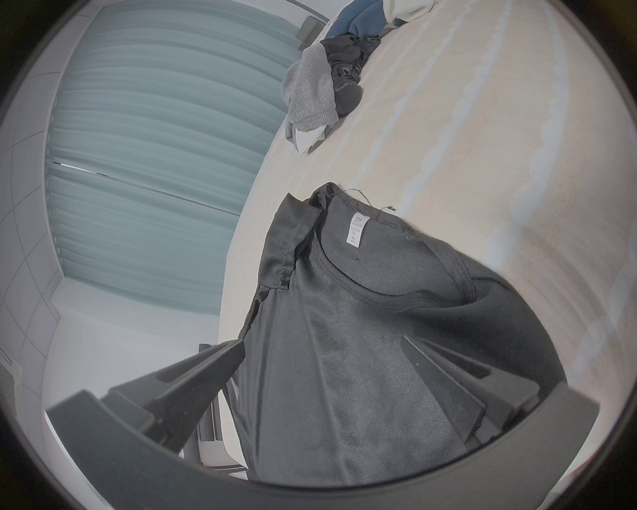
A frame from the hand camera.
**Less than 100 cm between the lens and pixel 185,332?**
no

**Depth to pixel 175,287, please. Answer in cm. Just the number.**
173.7

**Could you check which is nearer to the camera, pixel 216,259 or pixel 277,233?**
pixel 277,233

